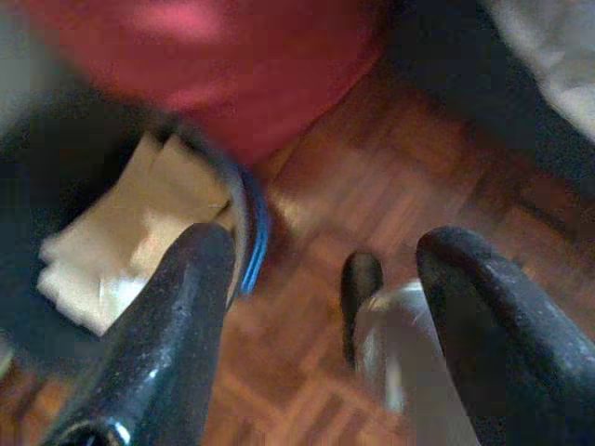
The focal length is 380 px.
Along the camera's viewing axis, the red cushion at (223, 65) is 0.369 m out.
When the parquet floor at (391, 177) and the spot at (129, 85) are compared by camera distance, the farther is the parquet floor at (391, 177).
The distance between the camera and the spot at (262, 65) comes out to 0.408 m.
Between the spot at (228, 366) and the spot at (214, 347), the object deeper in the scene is the spot at (228, 366).
